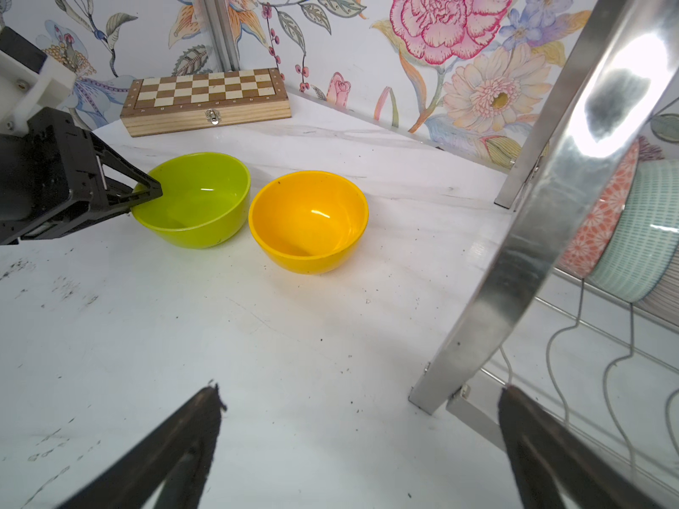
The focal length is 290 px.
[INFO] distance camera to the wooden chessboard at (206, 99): 0.449 m
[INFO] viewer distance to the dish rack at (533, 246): 0.104 m
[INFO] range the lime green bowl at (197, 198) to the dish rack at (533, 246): 0.345 m
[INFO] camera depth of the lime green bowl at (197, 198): 0.344 m
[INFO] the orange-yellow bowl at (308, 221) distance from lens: 0.316 m
